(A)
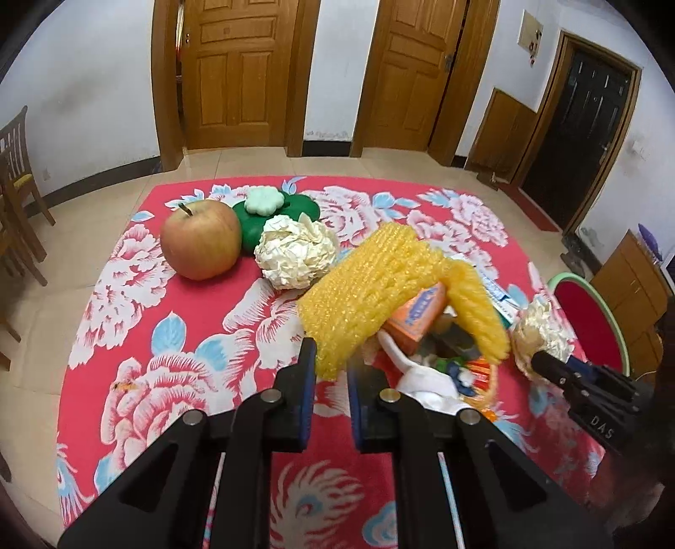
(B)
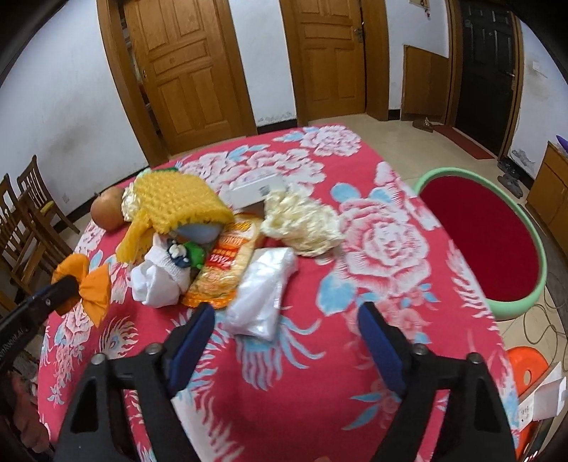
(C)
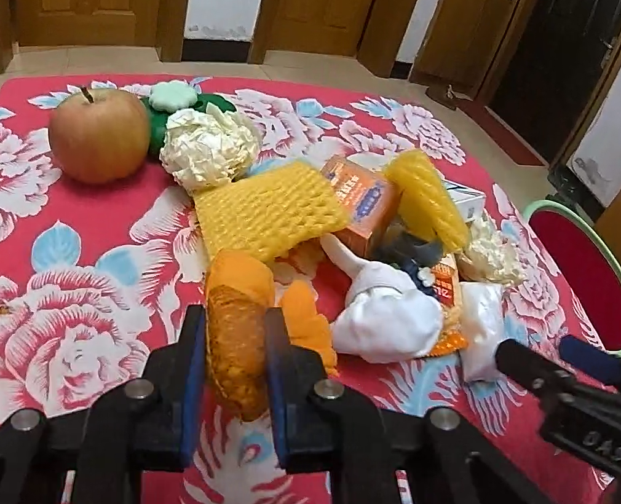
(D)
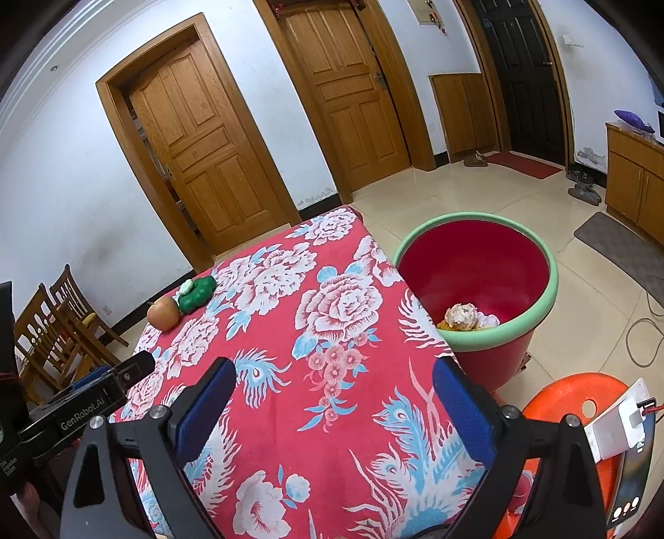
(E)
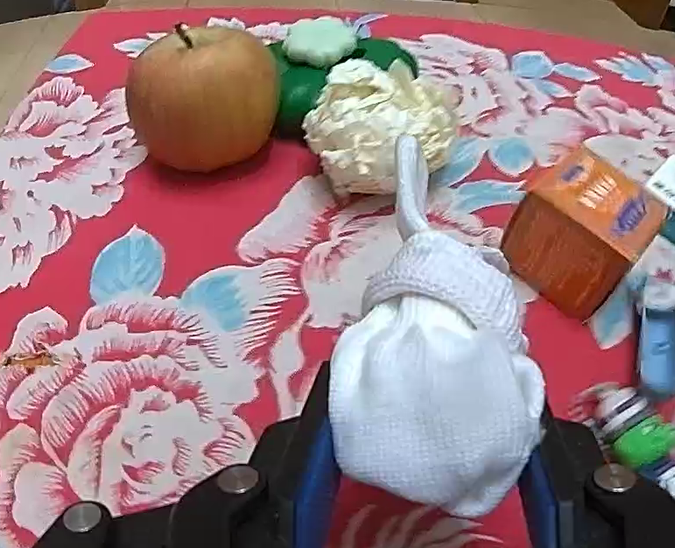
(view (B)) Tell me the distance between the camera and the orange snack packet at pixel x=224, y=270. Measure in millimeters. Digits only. 165
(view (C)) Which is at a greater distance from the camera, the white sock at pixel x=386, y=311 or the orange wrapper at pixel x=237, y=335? white sock
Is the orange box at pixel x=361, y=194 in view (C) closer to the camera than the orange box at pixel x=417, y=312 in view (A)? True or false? false
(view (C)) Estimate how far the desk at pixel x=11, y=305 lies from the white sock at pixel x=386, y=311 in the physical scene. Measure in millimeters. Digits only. 191
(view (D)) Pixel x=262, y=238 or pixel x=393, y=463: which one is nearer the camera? pixel x=393, y=463
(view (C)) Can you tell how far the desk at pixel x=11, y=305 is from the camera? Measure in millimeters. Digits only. 151
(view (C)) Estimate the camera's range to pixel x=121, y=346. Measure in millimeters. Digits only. 165
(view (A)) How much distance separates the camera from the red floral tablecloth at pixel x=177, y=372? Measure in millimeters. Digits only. 152
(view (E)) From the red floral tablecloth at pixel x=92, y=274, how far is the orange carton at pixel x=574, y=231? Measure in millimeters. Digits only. 189
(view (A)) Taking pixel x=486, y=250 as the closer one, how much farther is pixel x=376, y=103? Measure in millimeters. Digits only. 1361
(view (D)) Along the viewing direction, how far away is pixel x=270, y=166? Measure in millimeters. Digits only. 1686
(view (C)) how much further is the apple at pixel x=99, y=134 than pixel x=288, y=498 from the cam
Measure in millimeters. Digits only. 48
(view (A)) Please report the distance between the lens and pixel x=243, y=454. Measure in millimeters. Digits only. 49
